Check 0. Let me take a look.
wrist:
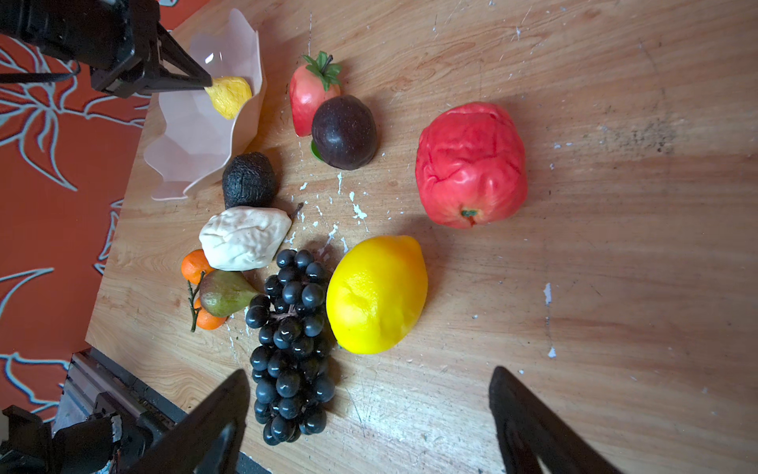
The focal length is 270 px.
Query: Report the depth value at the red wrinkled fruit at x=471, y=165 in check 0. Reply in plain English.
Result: It's about 14 centimeters away.
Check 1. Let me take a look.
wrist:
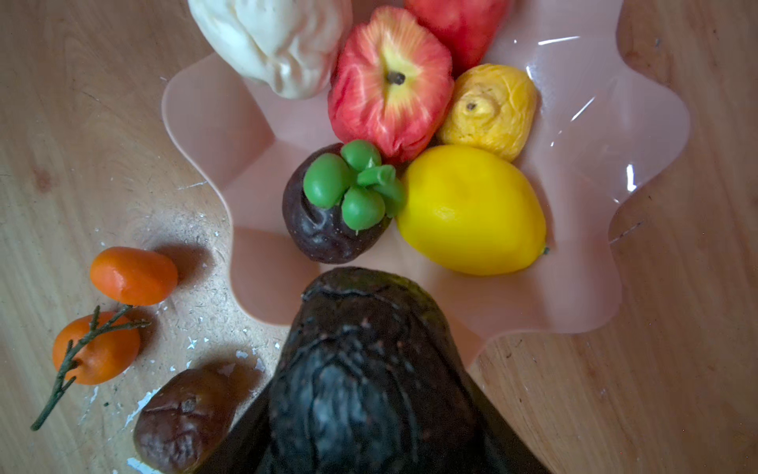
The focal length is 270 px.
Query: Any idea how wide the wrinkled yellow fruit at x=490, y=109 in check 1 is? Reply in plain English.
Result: About 4 centimeters, judging by the image.
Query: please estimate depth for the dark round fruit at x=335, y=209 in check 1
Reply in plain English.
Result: Somewhere near 13 centimeters.
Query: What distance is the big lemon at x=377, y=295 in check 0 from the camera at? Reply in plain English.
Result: About 17 centimeters.
